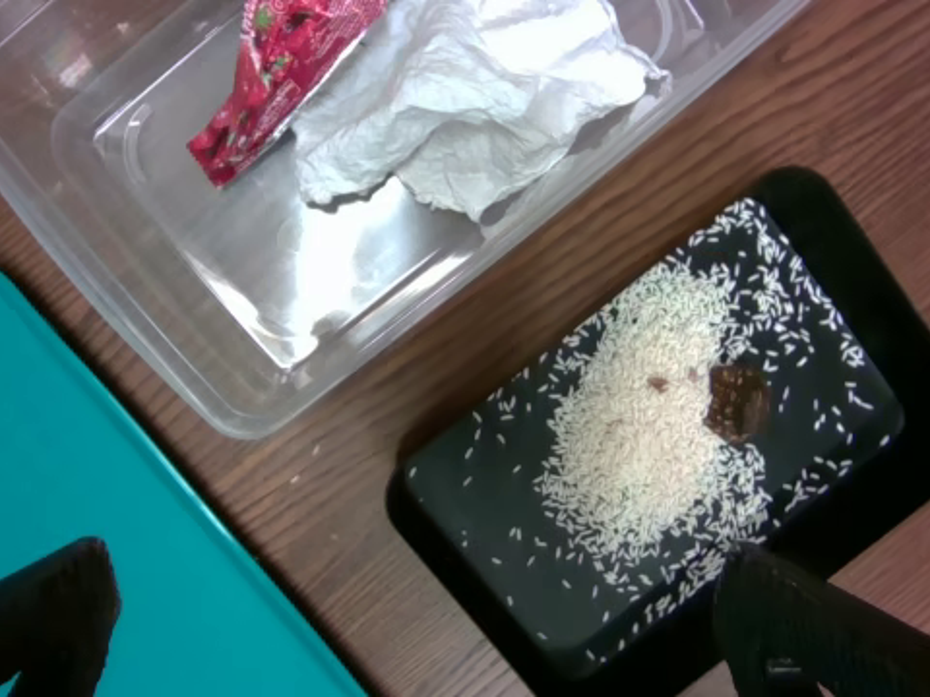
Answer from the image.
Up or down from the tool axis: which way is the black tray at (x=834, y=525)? Go down.
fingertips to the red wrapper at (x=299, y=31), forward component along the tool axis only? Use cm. Roughly 24.6cm.
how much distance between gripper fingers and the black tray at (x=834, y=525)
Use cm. Estimated at 34.9cm.
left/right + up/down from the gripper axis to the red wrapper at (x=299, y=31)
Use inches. Shift 2.1in to the left and 3.3in up.
